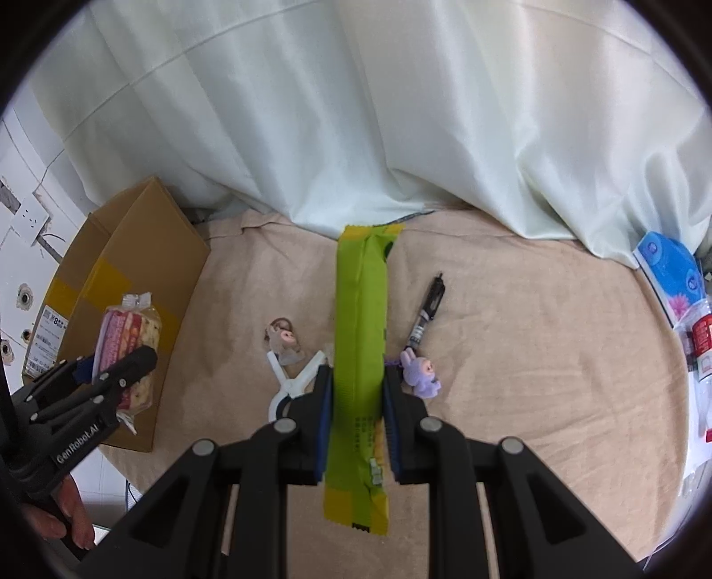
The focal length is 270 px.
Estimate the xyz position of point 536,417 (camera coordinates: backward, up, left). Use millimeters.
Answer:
(-188, -103, -159)

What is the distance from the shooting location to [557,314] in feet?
0.751

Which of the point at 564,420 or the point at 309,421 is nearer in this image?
the point at 309,421

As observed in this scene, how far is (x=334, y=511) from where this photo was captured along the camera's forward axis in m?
0.096

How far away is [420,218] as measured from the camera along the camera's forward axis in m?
0.322

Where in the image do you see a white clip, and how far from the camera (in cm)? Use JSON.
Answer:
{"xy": [291, 388], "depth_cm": 24.1}

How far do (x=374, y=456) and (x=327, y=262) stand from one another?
24.7 centimetres

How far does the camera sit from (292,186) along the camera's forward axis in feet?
1.053

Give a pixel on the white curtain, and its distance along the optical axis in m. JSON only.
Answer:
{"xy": [356, 112], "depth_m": 0.244}

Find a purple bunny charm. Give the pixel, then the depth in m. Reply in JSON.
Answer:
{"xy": [421, 372], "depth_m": 0.213}

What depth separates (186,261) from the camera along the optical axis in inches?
12.91

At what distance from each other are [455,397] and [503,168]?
0.219 meters

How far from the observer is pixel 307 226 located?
353mm

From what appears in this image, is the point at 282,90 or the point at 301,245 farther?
the point at 301,245

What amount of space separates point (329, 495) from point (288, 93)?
331 millimetres

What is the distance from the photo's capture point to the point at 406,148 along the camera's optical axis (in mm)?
229

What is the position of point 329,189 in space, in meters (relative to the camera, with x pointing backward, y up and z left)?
(-0.333, 0.144, 0.034)

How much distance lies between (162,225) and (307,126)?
216 millimetres

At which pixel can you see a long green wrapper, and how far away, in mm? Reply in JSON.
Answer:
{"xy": [361, 356], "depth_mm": 103}

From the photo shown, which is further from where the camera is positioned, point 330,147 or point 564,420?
point 330,147

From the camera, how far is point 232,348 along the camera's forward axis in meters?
0.283
